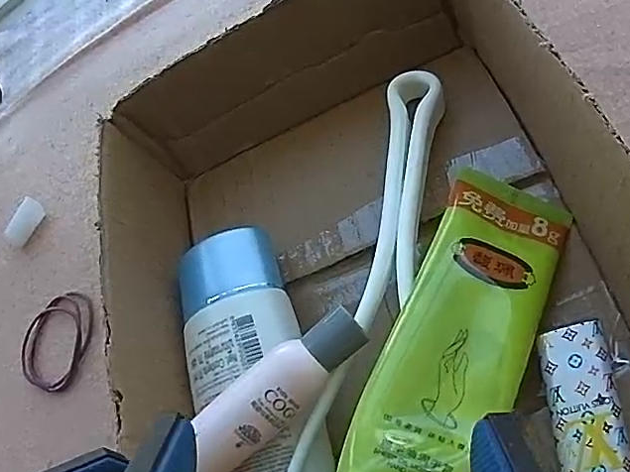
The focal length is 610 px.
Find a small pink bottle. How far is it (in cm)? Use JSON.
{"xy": [280, 387], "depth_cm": 18.0}
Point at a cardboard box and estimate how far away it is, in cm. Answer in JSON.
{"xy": [264, 127], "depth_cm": 28.2}
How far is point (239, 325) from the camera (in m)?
0.214
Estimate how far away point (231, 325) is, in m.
0.215
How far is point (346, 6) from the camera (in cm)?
24.0
